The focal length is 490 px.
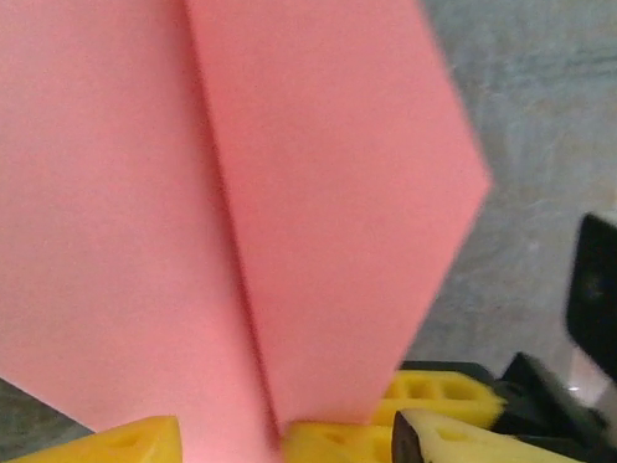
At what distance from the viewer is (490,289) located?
29.5 centimetres

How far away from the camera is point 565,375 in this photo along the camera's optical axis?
515 mm

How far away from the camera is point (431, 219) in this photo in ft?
0.344

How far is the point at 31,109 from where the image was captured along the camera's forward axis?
3.35 inches

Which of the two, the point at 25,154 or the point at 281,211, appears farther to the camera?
the point at 281,211

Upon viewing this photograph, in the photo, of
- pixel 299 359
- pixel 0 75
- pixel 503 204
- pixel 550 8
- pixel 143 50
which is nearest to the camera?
pixel 0 75

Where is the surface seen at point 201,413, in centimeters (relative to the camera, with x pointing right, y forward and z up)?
(-2.7, 12.1, -4.7)

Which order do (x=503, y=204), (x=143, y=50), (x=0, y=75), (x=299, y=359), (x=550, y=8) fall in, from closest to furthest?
(x=0, y=75) < (x=143, y=50) < (x=299, y=359) < (x=503, y=204) < (x=550, y=8)

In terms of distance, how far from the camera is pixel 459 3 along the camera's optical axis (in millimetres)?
222

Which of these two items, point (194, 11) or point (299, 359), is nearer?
point (194, 11)

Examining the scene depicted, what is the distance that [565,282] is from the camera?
0.462 meters

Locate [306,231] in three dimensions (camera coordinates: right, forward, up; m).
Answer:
(-0.001, 0.113, 0.000)

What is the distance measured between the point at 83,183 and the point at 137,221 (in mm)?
14

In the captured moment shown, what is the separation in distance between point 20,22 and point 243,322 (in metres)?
0.083

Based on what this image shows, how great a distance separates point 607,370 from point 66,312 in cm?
14.0

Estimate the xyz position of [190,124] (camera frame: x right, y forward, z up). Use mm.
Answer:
(-27, 112, 24)

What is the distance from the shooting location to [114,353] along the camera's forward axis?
10.1 cm

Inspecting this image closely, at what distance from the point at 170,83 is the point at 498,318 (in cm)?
26.8

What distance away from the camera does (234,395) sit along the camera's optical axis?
0.129m

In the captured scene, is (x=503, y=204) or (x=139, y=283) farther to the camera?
(x=503, y=204)

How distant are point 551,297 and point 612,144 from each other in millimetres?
266

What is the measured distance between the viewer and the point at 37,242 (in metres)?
0.087

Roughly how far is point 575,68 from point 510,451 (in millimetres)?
410
